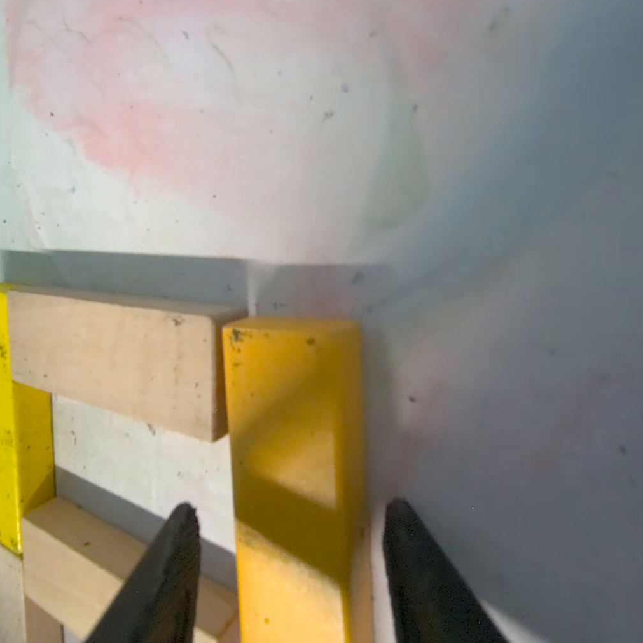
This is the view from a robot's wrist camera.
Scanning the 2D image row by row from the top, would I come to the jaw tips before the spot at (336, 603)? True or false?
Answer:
True
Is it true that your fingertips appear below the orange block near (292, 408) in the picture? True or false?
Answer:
True
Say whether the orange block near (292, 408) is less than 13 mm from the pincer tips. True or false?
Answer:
False
